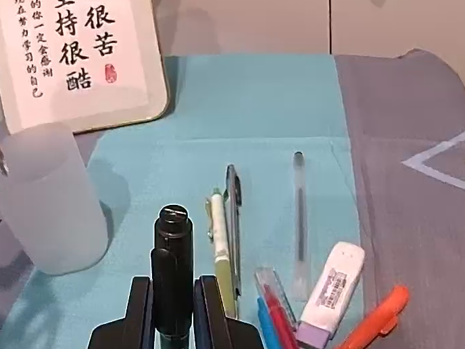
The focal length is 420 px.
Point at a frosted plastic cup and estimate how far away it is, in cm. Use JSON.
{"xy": [46, 196], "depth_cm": 26.2}
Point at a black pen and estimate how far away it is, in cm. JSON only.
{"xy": [174, 245], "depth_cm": 10.3}
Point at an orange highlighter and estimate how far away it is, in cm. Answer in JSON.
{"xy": [380, 321], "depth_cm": 22.7}
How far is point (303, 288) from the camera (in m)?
0.266
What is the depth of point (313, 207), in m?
0.318
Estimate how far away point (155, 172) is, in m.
0.385
